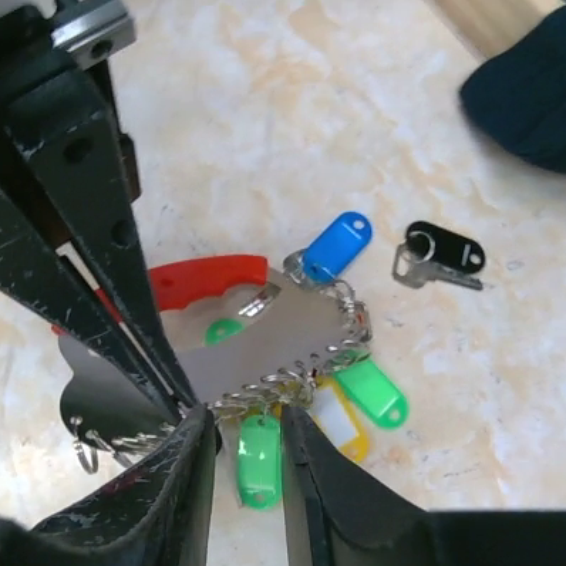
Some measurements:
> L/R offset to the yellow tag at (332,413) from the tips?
39 mm to the right
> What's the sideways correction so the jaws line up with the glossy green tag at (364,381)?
56 mm to the right
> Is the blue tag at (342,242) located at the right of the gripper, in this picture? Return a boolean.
true
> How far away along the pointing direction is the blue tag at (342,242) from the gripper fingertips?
~154 mm
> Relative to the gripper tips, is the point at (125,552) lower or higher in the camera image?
lower
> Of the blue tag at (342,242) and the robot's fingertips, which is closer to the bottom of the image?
the robot's fingertips
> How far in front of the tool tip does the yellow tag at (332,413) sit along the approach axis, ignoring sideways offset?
~76 mm
